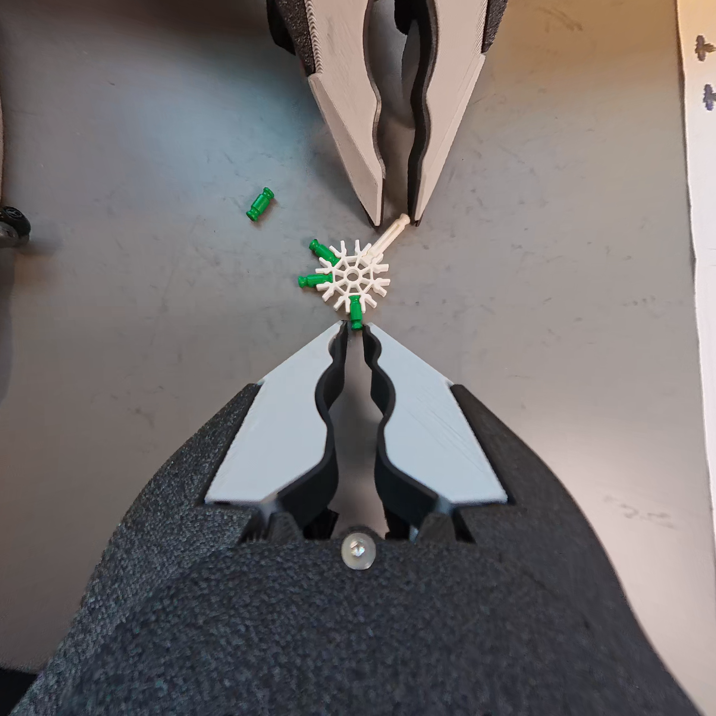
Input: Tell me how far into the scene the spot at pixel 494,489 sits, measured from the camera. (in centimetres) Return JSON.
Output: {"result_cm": 6.6}
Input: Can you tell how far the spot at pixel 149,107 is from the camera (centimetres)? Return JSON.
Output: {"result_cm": 16.4}
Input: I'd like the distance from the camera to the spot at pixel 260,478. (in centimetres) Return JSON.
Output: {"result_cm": 6.8}
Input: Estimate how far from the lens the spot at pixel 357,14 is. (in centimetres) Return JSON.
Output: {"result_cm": 10.3}
